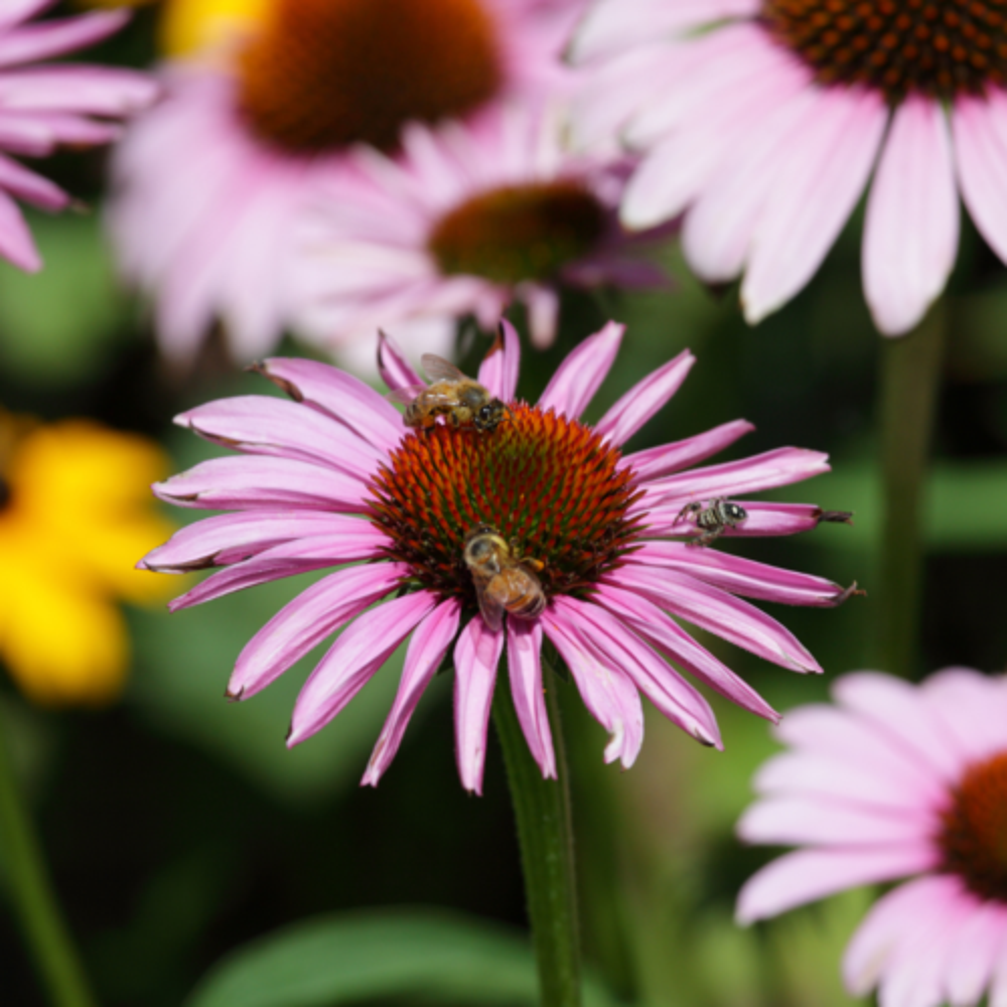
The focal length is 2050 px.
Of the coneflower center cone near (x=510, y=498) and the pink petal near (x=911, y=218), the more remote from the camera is the pink petal.
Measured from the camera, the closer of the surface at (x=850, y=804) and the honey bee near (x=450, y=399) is the honey bee near (x=450, y=399).
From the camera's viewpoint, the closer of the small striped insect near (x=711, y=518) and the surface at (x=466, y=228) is the small striped insect near (x=711, y=518).
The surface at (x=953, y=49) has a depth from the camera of 28.5 centimeters.
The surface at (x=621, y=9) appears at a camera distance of 30.5 centimeters.
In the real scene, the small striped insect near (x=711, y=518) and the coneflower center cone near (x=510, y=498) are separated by 2.3 centimeters, point to point.
